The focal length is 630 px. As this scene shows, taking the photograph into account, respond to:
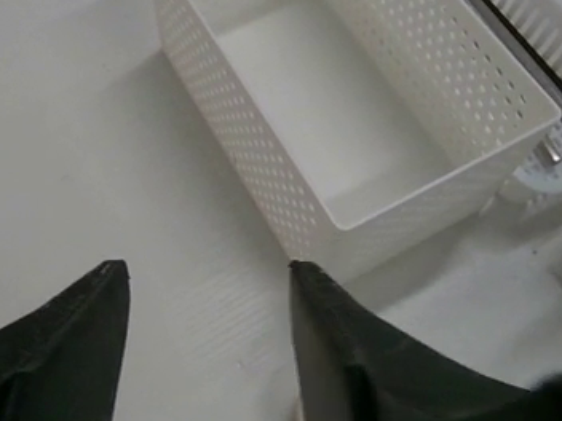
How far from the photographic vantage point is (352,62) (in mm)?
410

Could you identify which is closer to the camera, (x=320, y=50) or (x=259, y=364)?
(x=259, y=364)

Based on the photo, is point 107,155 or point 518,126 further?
point 107,155

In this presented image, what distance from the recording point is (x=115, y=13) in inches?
16.46

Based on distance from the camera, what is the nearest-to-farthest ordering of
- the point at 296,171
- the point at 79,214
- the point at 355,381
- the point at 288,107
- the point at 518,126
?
the point at 355,381 < the point at 296,171 < the point at 518,126 < the point at 79,214 < the point at 288,107

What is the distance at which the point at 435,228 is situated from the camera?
0.355m

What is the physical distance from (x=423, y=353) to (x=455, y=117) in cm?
29.4

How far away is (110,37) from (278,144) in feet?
0.629

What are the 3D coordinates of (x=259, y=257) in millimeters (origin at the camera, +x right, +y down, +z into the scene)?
(-13, 27, 355)

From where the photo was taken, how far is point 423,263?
36.1 cm

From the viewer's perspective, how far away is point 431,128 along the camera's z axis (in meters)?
0.389

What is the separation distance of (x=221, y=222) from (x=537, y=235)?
18.3cm

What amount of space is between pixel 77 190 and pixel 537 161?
0.276 metres

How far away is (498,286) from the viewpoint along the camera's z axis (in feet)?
1.175

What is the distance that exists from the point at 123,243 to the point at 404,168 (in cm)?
17.2

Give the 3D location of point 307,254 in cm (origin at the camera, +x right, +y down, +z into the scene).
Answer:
(1.3, 2.2, 32.0)

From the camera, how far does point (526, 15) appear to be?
1.363 feet

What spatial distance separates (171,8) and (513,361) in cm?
26.3

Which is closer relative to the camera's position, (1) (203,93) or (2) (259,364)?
(2) (259,364)

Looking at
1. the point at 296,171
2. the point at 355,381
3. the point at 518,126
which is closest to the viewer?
the point at 355,381

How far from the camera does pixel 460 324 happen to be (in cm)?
34.8

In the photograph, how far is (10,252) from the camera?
345 mm

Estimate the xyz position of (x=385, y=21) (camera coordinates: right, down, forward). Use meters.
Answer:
(0.062, -0.114, 0.381)
